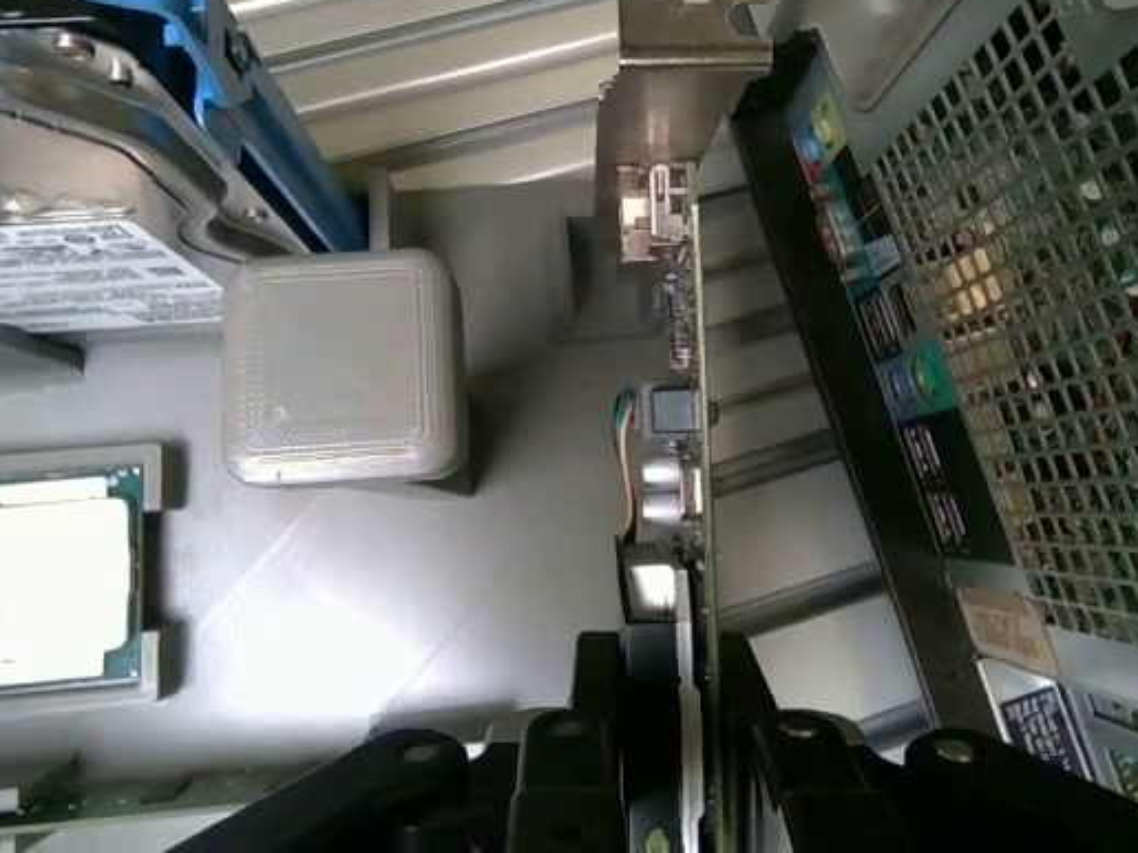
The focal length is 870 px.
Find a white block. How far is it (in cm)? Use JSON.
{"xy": [345, 367], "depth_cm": 10.6}
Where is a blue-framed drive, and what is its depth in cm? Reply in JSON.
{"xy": [25, 169], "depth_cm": 12.8}
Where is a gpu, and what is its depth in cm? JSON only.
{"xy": [679, 456], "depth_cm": 13.8}
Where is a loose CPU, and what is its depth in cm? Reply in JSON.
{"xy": [43, 580], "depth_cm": 21.7}
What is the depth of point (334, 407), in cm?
10.5
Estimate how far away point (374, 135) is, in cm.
26.8
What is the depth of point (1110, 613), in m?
0.163
